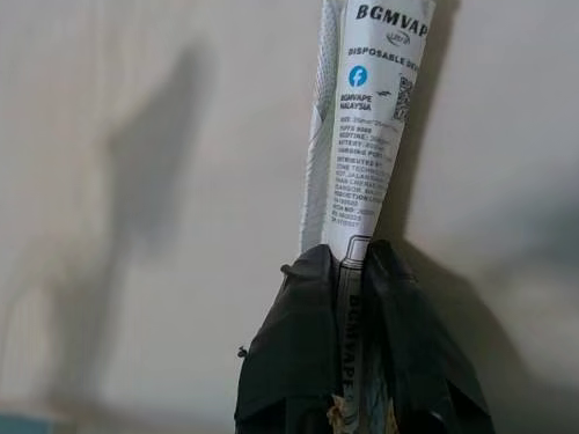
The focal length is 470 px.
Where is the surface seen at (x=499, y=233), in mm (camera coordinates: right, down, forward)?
(40, 3, 88)

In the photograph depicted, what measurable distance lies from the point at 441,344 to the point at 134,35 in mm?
179

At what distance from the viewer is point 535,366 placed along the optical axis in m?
0.082

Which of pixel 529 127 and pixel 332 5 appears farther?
pixel 332 5

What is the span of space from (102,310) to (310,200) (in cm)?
11.7

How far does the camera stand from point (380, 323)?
7.9cm

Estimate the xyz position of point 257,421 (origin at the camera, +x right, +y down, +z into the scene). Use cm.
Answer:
(-0.4, 2.8, 6.6)

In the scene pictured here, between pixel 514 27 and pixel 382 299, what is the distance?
0.059 m

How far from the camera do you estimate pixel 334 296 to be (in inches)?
3.47

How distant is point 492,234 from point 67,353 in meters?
0.190

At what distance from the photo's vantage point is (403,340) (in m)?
0.072

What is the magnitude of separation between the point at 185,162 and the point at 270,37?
0.167 feet

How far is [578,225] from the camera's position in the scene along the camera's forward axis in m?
0.078

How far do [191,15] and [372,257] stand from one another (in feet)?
0.398

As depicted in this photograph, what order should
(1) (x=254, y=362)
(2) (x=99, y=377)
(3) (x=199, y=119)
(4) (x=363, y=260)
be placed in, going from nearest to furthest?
(1) (x=254, y=362) < (4) (x=363, y=260) < (3) (x=199, y=119) < (2) (x=99, y=377)

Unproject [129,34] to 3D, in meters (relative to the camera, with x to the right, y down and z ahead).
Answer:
(-0.068, -0.078, 0.198)

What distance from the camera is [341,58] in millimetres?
97

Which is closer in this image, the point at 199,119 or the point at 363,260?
the point at 363,260

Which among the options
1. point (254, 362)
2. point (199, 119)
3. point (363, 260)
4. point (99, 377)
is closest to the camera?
point (254, 362)

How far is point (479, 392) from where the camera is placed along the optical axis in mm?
68

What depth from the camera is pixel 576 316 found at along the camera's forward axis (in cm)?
7.8

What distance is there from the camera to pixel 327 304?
3.18 inches

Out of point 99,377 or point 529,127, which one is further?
point 99,377
